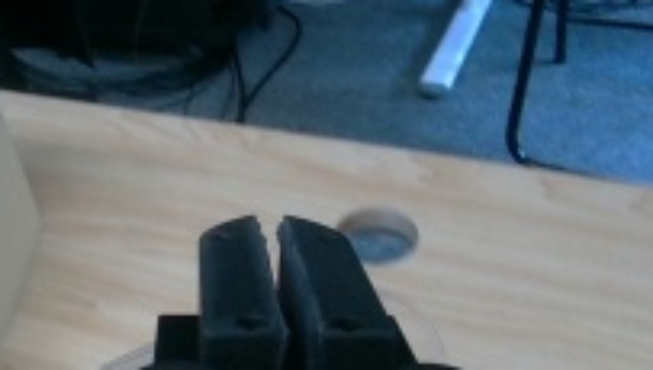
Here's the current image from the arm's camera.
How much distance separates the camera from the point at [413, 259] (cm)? 42.0 centimetres from the camera.
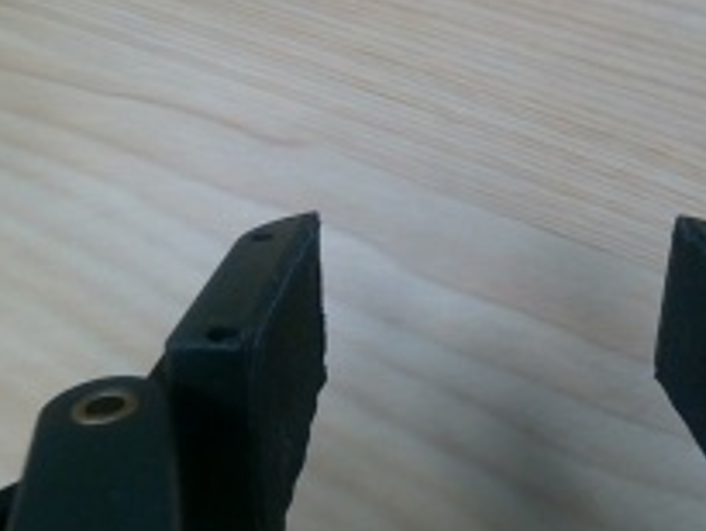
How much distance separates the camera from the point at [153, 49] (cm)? 18.8 centimetres from the camera.
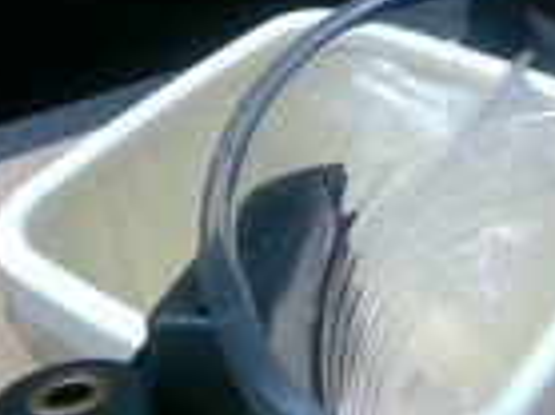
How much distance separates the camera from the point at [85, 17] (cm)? 136.9 centimetres from the camera.
